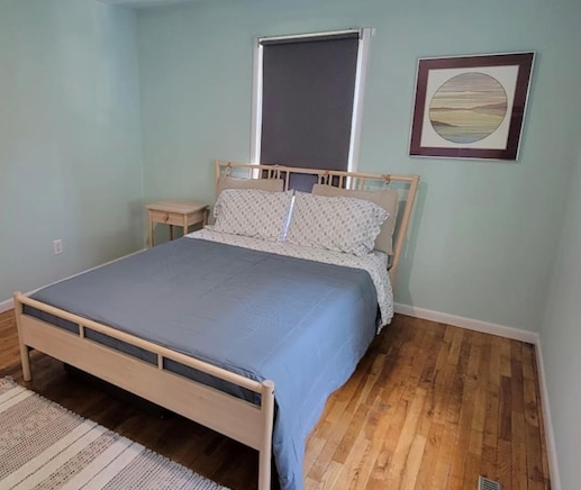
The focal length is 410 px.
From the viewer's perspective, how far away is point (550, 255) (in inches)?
109

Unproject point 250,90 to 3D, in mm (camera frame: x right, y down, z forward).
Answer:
(-340, -1285, 3385)

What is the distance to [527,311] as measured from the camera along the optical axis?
2.90 metres

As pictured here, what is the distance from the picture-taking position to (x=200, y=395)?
159 cm

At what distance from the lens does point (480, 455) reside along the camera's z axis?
190cm

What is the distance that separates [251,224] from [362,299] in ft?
3.59

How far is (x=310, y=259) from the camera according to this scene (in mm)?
2674

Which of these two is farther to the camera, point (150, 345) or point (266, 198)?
point (266, 198)

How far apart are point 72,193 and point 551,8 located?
360 centimetres

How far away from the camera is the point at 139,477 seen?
1.65m

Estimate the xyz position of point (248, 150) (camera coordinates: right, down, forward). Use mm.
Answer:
(-362, -816, 3508)

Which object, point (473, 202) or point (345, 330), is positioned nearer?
point (345, 330)

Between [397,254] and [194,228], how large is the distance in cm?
188

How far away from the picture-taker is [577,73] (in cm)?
249

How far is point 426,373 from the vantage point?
252 centimetres

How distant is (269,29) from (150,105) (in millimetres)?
1396

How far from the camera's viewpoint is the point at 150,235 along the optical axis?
146 inches

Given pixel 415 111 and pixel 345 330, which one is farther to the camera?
pixel 415 111

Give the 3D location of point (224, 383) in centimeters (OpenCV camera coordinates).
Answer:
(-25, 52, 154)

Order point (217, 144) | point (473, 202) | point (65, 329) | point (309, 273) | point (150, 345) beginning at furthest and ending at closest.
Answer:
point (217, 144) → point (473, 202) → point (309, 273) → point (65, 329) → point (150, 345)

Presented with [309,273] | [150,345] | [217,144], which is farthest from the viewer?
[217,144]

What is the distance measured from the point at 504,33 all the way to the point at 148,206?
2.95m

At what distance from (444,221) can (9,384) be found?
113 inches
